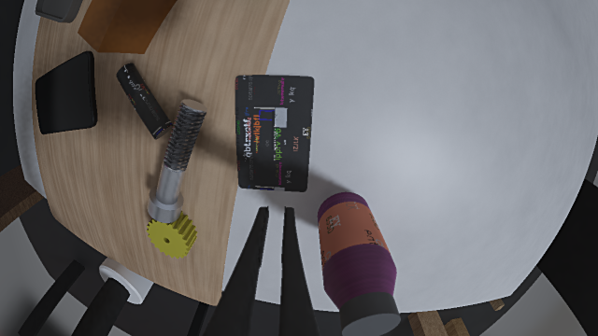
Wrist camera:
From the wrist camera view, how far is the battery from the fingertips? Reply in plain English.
My estimate: 4.9 inches.
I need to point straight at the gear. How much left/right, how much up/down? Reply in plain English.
Jog 3.7 inches left and 1.7 inches down.
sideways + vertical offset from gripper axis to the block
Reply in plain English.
That's 3.8 inches left and 4.9 inches up.
